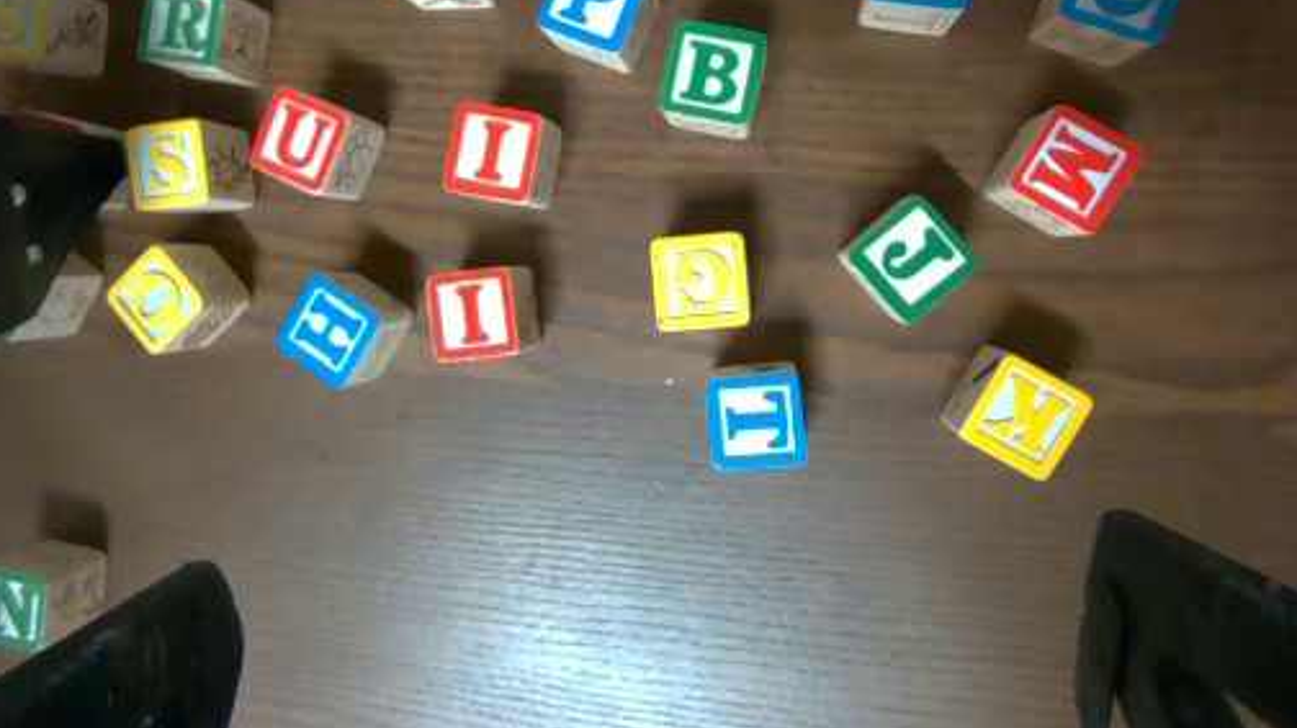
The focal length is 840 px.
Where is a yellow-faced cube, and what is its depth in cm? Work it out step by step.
Position in the image: (698, 263)
Endpoints: (655, 286), (745, 277)
Span in pixels = sqrt((745 - 655)^2 + (286 - 277)^2) = 90 px
Real span ≈ 2.9 cm
Distance from the camera = focal length * real span / span in pixels = 840 * 2.9 / 90 = 27.1 cm
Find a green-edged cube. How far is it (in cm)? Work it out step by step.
Position in the image: (721, 52)
Endpoints: (702, 130), (724, 27)
Span in pixels = sqrt((724 - 702)^2 + (130 - 27)^2) = 105 px
Real span ≈ 3.3 cm
Distance from the camera = focal length * real span / span in pixels = 840 * 3.3 / 105 = 26.4 cm
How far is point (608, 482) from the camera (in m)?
0.309
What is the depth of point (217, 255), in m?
0.325
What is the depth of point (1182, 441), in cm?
27.8
